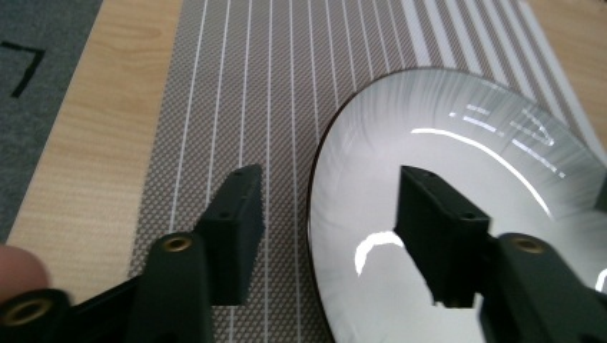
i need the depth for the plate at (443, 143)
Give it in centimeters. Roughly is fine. 18 cm
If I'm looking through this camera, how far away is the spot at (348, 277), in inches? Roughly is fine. 5 in
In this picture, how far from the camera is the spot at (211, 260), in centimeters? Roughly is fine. 7 cm
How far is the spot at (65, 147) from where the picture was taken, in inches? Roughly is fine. 5 in
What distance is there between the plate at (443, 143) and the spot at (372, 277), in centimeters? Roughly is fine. 9 cm
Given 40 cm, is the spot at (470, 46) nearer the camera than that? Yes
